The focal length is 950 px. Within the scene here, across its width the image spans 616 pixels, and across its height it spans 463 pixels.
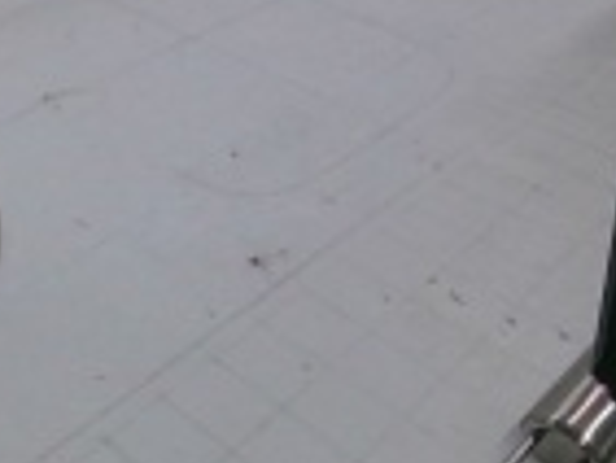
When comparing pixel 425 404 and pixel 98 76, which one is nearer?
pixel 425 404

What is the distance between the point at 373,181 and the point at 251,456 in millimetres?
127

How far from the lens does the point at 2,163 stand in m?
0.316

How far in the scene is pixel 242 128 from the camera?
13.79 inches

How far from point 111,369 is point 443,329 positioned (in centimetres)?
9.4

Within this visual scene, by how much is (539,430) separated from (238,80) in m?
0.189

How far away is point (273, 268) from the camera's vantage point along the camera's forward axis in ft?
0.951

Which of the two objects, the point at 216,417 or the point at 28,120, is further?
the point at 28,120

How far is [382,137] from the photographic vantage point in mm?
355

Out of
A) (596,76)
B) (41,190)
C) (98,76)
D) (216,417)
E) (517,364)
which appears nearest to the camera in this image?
(216,417)

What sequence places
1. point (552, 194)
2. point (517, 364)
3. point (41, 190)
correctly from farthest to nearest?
point (552, 194)
point (41, 190)
point (517, 364)

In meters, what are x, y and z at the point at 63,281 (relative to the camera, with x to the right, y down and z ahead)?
(-0.072, 0.015, 0.273)

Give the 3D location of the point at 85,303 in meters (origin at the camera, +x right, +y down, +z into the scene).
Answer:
(-0.064, 0.021, 0.267)

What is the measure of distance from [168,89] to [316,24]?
0.089 metres

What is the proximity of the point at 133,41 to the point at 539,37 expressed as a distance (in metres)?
0.179

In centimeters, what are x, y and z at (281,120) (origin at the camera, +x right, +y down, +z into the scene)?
(-1.1, -4.2, 35.7)

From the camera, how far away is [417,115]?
37.1cm

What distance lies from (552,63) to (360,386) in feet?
0.705

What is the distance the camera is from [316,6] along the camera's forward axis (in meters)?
0.441

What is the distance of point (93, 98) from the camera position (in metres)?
0.356

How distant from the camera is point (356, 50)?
407 millimetres

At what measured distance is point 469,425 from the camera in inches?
9.87

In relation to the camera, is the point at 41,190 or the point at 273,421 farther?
the point at 41,190
